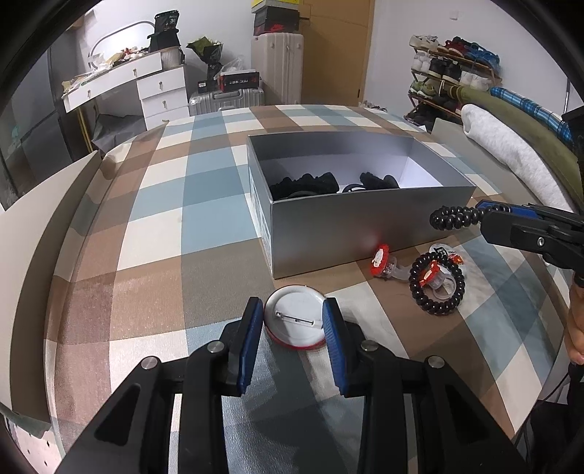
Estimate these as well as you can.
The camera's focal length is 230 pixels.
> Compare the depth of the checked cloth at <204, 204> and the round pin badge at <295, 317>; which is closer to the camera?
The round pin badge.
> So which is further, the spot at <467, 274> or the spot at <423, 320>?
The spot at <467, 274>.
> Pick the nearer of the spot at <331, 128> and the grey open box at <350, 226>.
The grey open box at <350, 226>.
